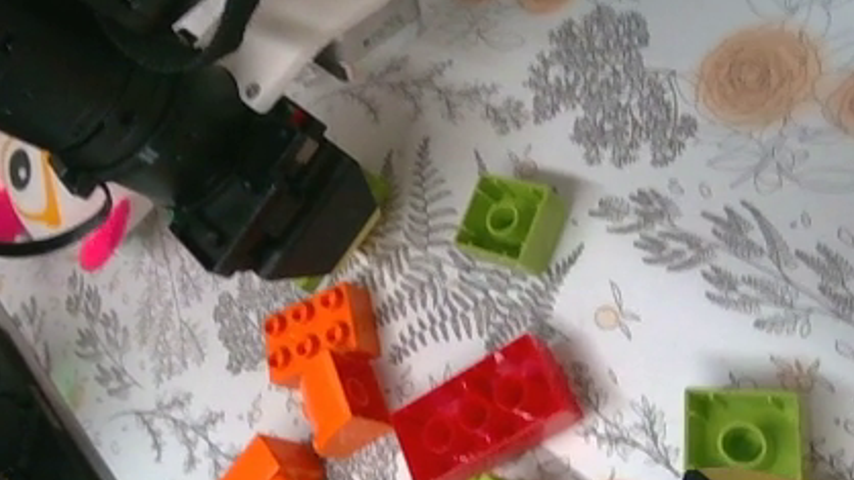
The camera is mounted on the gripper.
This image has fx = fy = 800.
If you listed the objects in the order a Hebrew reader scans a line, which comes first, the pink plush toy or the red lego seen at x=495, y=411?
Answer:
the red lego
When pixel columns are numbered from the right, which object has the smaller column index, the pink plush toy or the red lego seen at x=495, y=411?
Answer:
the red lego
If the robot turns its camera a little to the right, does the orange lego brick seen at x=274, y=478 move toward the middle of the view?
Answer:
no
